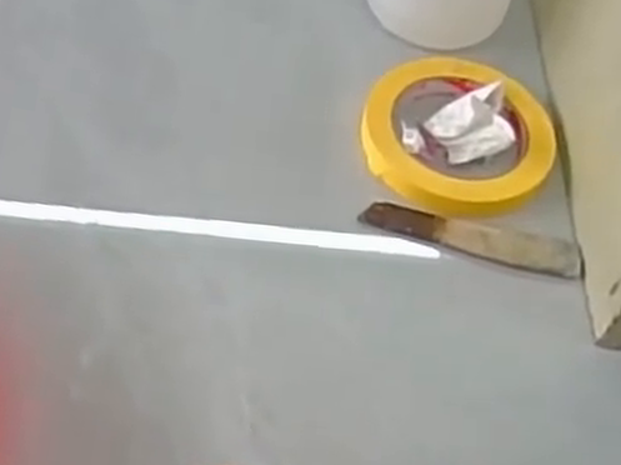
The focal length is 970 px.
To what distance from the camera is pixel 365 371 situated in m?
0.49

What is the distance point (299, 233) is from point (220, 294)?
5.7 cm

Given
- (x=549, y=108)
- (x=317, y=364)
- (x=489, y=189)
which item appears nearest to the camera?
(x=317, y=364)

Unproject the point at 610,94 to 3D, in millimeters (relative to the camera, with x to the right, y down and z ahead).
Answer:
(159, -74, 520)

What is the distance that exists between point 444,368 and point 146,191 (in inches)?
7.18

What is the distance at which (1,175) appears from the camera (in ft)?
1.70

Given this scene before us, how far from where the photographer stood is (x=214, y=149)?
55.4 cm

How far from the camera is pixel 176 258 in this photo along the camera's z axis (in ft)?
1.64

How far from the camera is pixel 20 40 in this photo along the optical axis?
0.58m

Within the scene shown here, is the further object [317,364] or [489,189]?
[489,189]

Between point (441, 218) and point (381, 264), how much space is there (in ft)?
0.15

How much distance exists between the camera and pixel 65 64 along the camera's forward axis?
573 millimetres

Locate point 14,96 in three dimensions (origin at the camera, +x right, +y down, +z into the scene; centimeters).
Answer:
(-17.4, -7.9, 55.4)

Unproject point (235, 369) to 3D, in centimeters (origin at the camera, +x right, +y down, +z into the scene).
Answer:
(-3.7, 6.6, 47.4)

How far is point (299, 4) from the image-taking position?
626 millimetres

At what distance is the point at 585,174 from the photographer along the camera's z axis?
21.45 inches

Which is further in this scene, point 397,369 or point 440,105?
point 440,105

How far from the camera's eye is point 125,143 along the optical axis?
54.6 cm

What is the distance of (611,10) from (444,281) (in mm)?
175

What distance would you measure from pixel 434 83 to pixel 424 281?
0.14 metres

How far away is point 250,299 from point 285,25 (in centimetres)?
20.6

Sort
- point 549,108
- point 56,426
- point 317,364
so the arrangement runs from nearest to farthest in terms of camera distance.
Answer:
point 56,426 → point 317,364 → point 549,108
